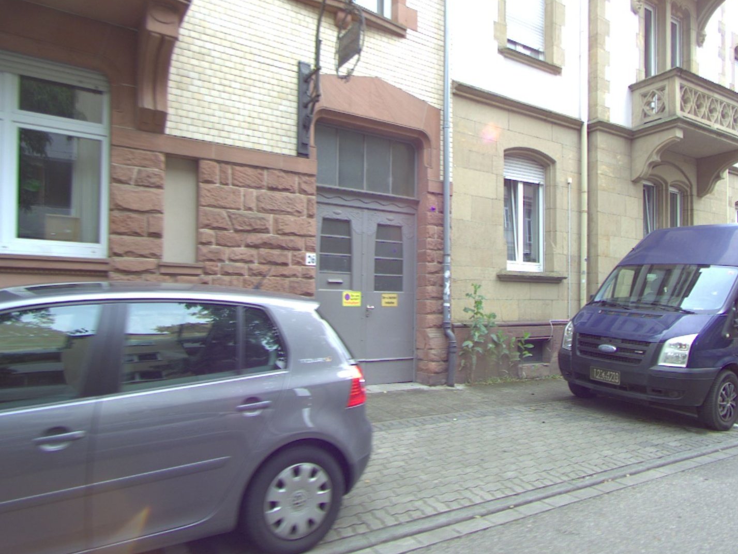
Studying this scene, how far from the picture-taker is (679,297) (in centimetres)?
771

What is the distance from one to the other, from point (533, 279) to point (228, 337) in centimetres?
698

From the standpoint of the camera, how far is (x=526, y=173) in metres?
9.46

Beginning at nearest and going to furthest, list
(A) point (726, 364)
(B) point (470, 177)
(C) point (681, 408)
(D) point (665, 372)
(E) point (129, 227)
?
1. (E) point (129, 227)
2. (D) point (665, 372)
3. (A) point (726, 364)
4. (C) point (681, 408)
5. (B) point (470, 177)

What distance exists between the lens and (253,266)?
630 centimetres

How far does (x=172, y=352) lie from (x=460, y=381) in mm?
5116

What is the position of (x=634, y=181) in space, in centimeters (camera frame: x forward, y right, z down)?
(1058, 537, -185)

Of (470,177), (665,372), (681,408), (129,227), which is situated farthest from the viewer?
(470,177)

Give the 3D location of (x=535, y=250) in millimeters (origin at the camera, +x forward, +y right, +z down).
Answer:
(9594, 3070, -470)

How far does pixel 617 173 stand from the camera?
10.3m

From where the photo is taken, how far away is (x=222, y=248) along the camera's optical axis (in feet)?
19.9

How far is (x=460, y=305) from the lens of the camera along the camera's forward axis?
804cm

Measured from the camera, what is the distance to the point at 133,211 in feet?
18.2

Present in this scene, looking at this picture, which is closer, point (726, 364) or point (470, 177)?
point (726, 364)

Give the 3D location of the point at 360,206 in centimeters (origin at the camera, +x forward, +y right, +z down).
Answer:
(745, -14, -98)

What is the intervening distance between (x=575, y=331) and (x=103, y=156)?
621 cm

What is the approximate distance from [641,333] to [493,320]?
8.50 feet

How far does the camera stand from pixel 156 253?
5.70 metres

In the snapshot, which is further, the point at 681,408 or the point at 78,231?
the point at 681,408

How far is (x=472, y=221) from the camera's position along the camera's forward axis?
8372 mm

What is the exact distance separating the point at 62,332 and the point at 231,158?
10.8 ft

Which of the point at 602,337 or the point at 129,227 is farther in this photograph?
the point at 602,337

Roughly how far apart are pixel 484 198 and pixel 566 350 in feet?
9.25
